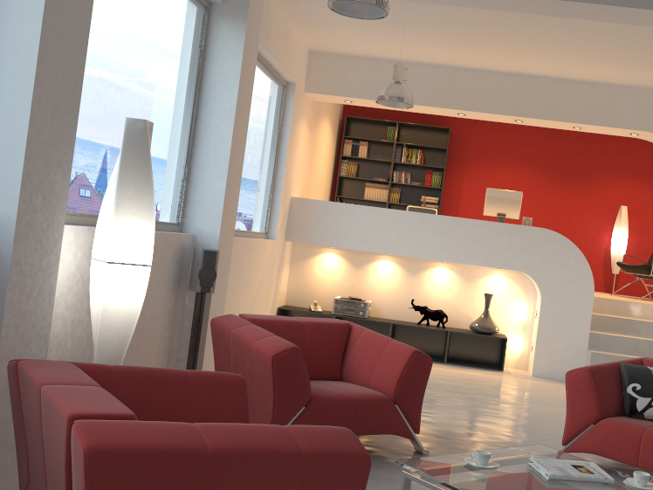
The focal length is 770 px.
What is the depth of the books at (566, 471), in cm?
386.9
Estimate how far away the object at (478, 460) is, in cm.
379.5
